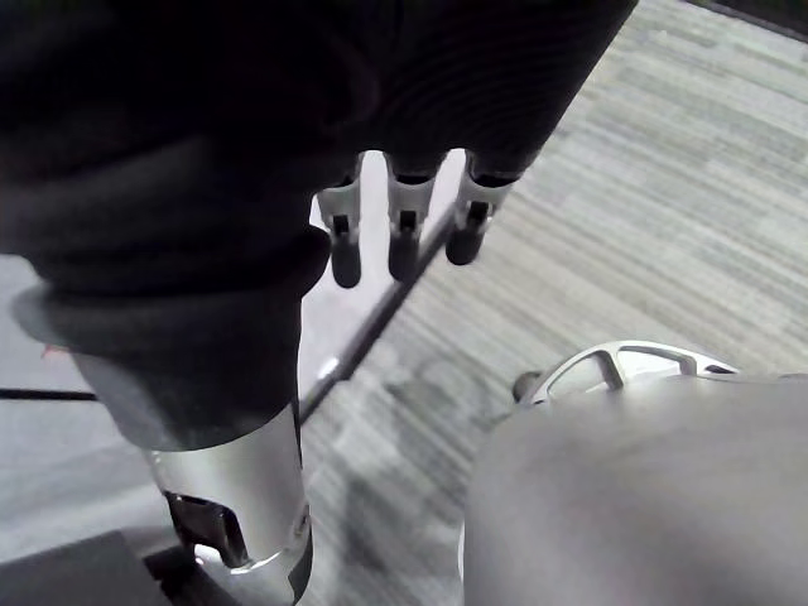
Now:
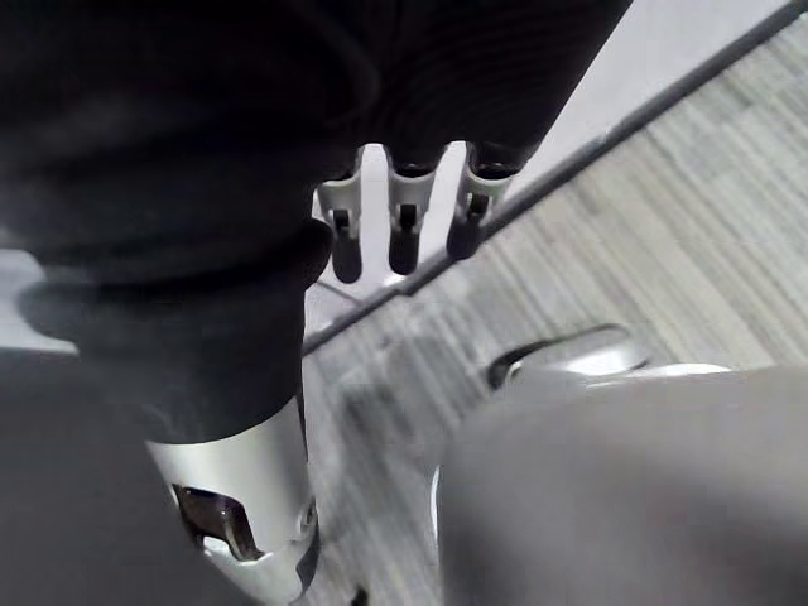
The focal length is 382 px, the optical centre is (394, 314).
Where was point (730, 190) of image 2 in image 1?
[577, 201]
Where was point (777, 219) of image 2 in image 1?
[624, 211]
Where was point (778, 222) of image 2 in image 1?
[626, 214]
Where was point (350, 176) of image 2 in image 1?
on the gripper
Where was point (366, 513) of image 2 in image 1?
out of view
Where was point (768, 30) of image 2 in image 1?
hidden
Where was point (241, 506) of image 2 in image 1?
on the gripper
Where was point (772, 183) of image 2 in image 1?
[607, 184]
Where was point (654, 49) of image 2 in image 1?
hidden
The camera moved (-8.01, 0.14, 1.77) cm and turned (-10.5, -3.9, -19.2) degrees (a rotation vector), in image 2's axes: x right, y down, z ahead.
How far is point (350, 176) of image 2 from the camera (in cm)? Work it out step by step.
Same point in image 1: it moves with the camera, so can't triangulate
Estimated depth ≈ 12.0 cm
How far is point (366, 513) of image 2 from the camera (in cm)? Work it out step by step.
Same point in image 1: out of view, so can't triangulate
Estimated depth ≈ 63.1 cm
